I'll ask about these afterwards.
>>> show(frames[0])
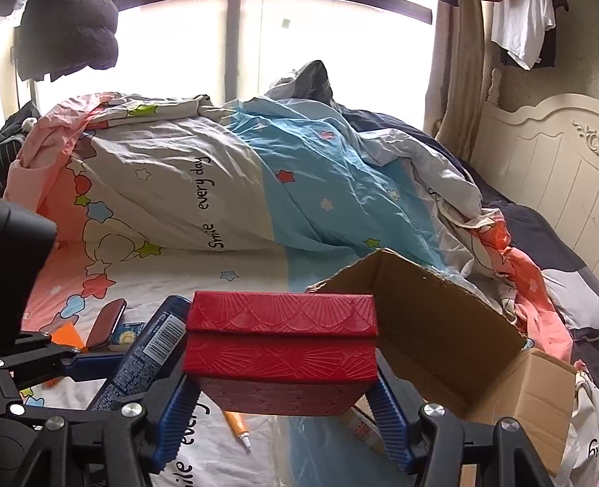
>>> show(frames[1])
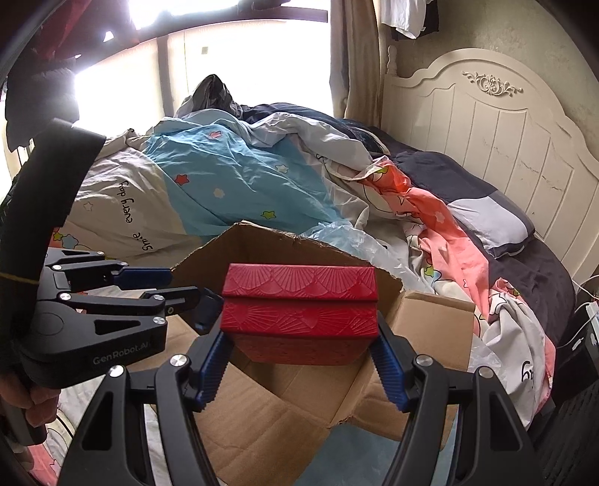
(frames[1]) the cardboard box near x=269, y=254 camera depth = 34 cm
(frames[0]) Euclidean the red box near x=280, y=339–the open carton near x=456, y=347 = 35 cm
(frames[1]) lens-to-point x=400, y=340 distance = 8 cm
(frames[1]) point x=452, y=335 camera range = 16 cm
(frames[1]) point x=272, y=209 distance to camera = 53 cm
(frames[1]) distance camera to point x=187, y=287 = 15 cm
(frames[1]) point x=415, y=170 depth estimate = 75 cm
